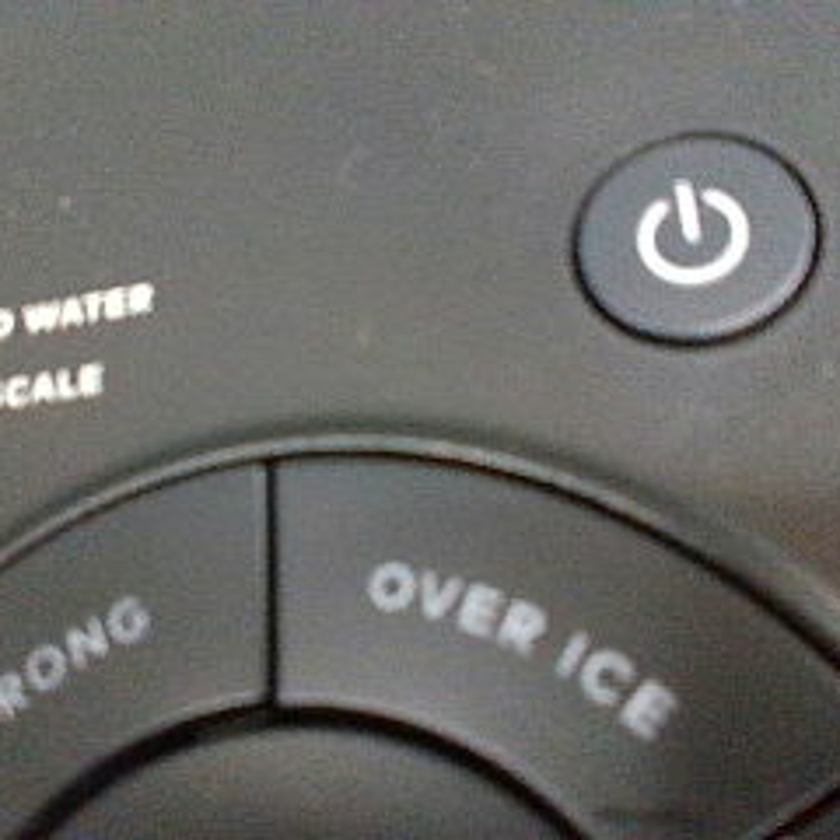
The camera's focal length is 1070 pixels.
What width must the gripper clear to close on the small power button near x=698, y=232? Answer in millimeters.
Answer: 12 mm
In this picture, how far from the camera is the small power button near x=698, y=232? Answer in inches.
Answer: 2.2 in
